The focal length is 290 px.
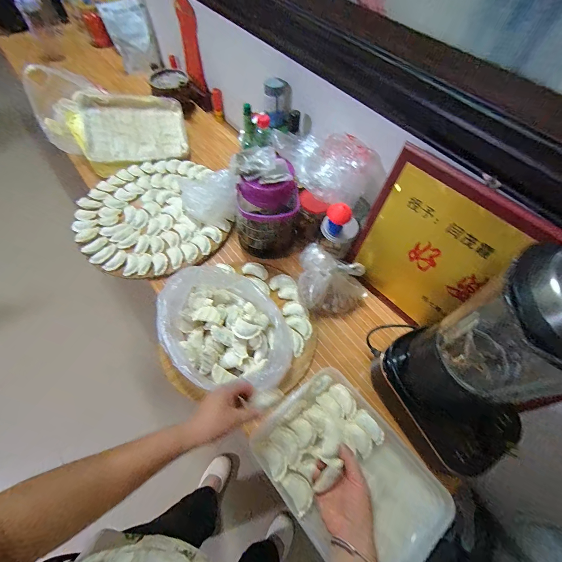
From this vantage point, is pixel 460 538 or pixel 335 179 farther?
pixel 460 538

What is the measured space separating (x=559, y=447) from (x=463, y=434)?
657mm

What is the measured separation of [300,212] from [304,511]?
628mm

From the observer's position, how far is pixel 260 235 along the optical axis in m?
0.71

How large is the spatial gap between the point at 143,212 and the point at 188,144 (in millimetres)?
359

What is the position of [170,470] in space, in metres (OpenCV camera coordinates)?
(-0.386, 0.663, 1.004)

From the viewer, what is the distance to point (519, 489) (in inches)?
37.47

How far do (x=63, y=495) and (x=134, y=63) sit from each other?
156.1 cm

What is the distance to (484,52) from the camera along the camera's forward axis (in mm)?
406

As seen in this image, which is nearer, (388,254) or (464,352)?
(464,352)

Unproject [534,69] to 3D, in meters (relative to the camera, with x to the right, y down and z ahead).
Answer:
(0.329, -0.274, 0.373)

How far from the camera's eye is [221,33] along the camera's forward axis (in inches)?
37.96

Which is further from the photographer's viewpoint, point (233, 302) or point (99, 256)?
point (99, 256)

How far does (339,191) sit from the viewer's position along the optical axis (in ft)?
2.08

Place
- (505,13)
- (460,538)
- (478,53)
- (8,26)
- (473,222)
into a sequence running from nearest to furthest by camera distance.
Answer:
1. (505,13)
2. (478,53)
3. (473,222)
4. (460,538)
5. (8,26)

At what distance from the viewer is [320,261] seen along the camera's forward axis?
640 mm

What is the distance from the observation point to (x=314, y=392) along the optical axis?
0.57 meters

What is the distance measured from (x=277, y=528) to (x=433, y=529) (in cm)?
76.5

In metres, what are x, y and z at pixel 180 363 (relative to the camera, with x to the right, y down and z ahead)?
(-0.197, 0.162, 0.562)

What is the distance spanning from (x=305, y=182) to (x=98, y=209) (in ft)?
2.07

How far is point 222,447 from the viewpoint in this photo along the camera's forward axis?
1.15m

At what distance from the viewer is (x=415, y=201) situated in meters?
0.55

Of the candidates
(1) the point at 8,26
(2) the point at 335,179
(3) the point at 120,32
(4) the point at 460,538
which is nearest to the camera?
(2) the point at 335,179
